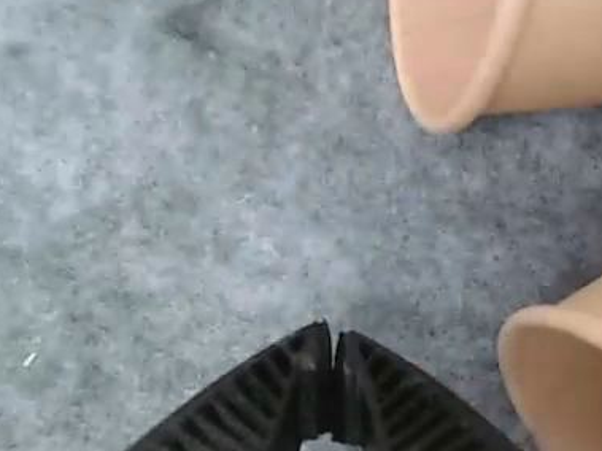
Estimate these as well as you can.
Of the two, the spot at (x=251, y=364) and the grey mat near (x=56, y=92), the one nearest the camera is the spot at (x=251, y=364).
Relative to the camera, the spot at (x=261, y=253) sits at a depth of 14.0 cm.
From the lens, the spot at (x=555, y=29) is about 8.7 cm away.
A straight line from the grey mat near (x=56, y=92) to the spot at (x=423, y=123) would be 7.4 cm long.
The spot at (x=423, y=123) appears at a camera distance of 11.7 cm.
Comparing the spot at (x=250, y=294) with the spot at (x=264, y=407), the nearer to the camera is the spot at (x=264, y=407).
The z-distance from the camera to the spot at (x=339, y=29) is 14.6 cm.
